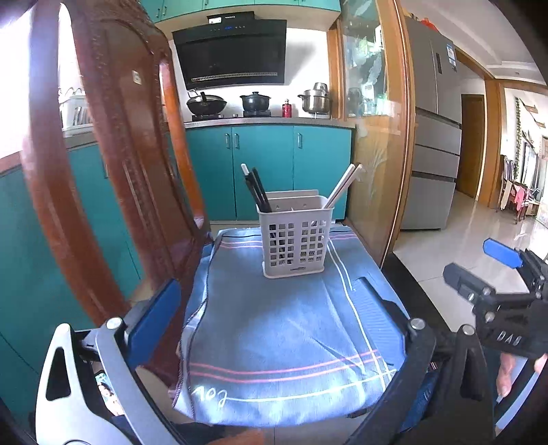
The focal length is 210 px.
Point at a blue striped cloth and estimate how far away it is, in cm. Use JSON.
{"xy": [307, 348], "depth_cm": 27.3}
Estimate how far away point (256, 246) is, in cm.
52.1
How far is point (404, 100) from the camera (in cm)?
68.1
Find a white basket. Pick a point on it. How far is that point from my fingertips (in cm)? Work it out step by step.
Where the fingertips would meet: pixel (265, 275), depth ≈ 13.1 cm
White basket: pixel (295, 230), depth ≈ 39.2 cm
Ahead = object depth - fingertip depth = 39.2 - 13.1 = 26.1 cm
Right of the fingertips ≈ 5.7 cm
Down from the fingertips ≈ -1.6 cm
Total distance = √(ahead² + right² + down²) = √(26.1² + 5.7² + (-1.6)²) = 26.8 cm
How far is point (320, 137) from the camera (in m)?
1.322
